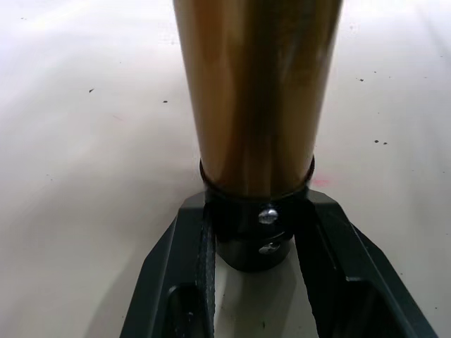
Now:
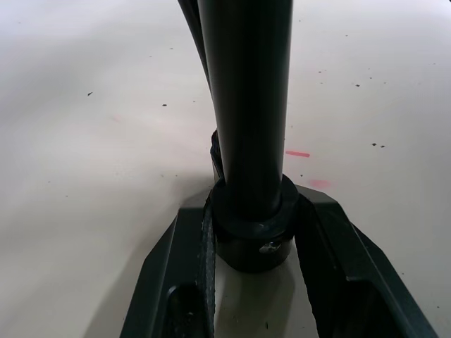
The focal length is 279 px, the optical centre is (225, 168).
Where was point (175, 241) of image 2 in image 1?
on the gripper
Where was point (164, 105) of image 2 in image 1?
[164, 102]
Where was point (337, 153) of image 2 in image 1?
[338, 151]
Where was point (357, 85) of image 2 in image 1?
[361, 80]
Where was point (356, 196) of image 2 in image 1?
[357, 195]
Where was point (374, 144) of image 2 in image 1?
[376, 141]
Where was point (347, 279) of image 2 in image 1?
on the gripper
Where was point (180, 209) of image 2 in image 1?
on the gripper
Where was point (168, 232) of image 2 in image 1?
on the gripper
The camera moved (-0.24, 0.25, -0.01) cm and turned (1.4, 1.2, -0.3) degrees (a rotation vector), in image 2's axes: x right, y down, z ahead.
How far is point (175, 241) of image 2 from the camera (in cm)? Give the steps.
Match in image 1: it moves with the camera, so can't triangulate
Estimated depth ≈ 6.5 cm
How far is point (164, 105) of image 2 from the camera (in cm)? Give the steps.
Match in image 1: (164, 102)
Lens distortion: small
Corrected for the turn = (164, 102) rotated by (-1.4, -1.2, 0.3) degrees = (159, 109)
Shift in x = 159 - 164 = -5 px, too small to triangulate
Estimated depth ≈ 15.4 cm
